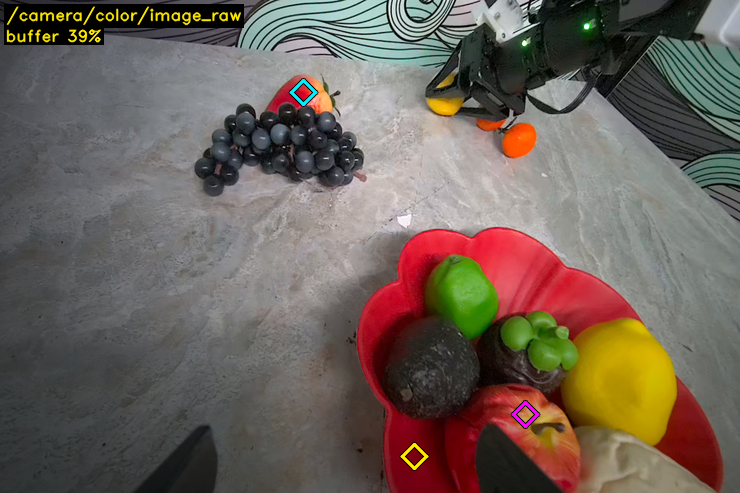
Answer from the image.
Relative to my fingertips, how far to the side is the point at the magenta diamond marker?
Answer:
Right by 105 mm.
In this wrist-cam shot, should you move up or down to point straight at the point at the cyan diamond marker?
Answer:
Up.
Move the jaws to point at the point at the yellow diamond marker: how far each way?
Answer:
Right by 43 mm; down by 110 mm.
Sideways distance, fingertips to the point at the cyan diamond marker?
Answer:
Left by 41 mm.
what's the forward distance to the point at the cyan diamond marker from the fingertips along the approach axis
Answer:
~338 mm.
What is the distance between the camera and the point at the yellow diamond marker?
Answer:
~204 mm.
